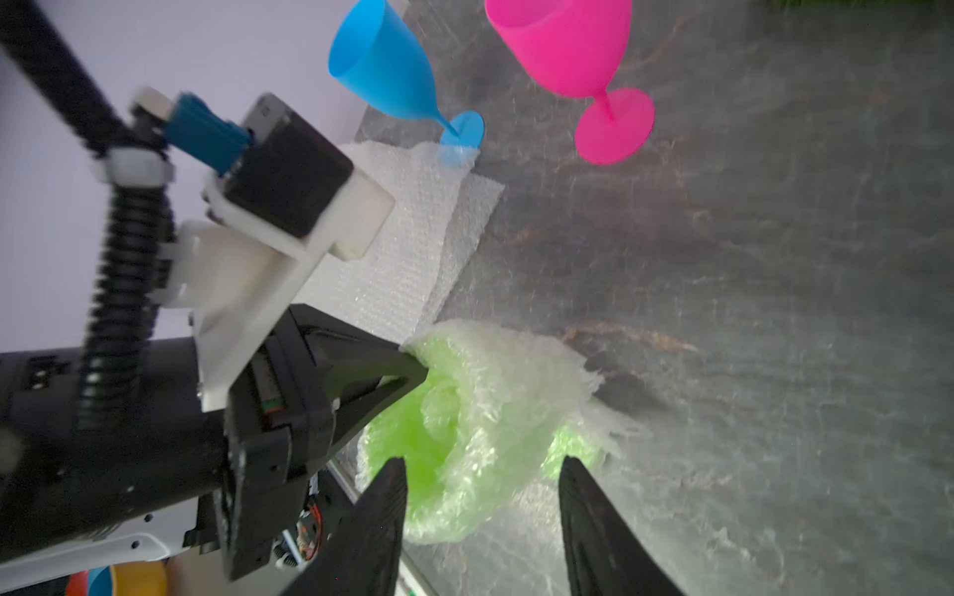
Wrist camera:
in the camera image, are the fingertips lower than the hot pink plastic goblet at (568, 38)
Yes.
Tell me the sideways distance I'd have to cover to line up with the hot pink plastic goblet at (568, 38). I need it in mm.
51 mm right or so.
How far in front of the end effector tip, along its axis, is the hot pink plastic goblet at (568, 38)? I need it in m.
0.180 m from the fingertips.
